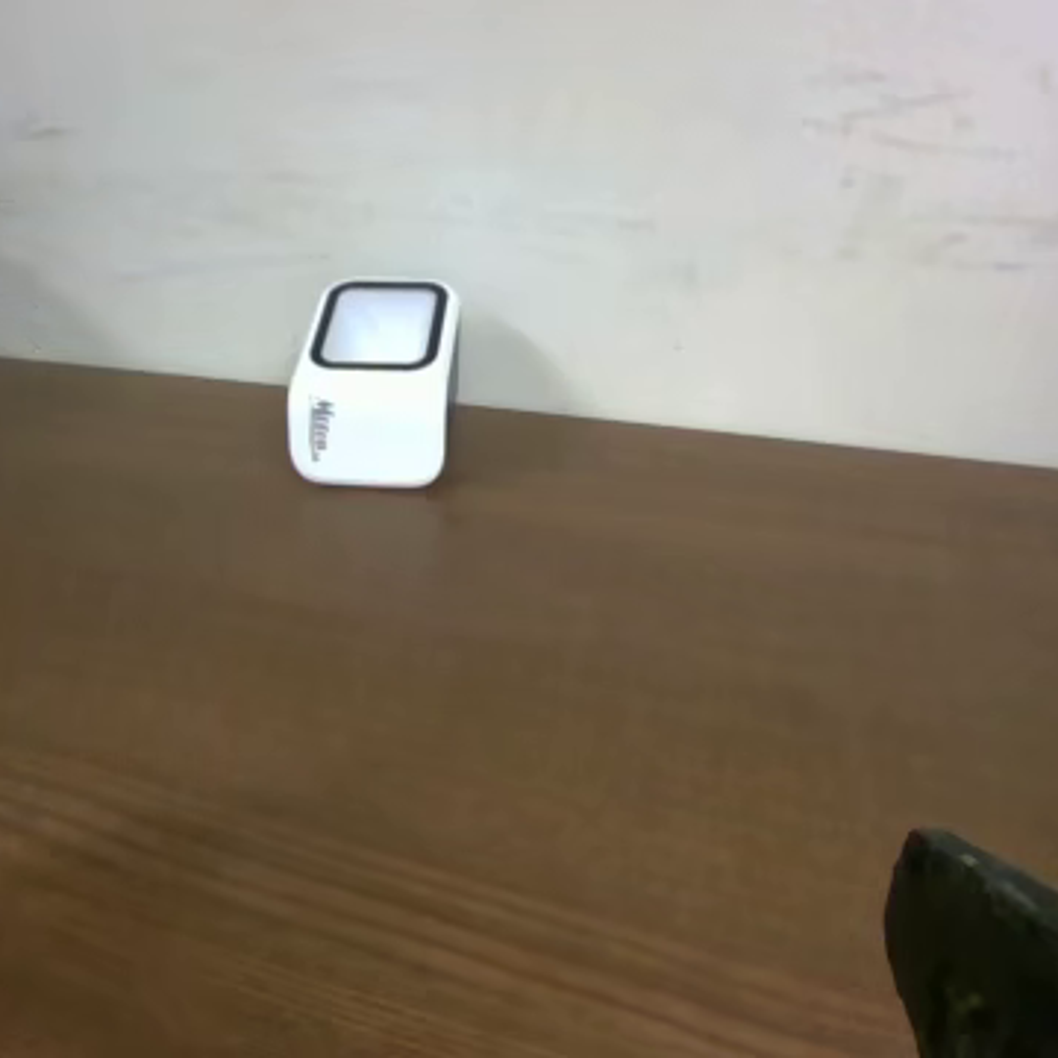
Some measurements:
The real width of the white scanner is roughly 9 centimeters.
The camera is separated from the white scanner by 53 centimeters.
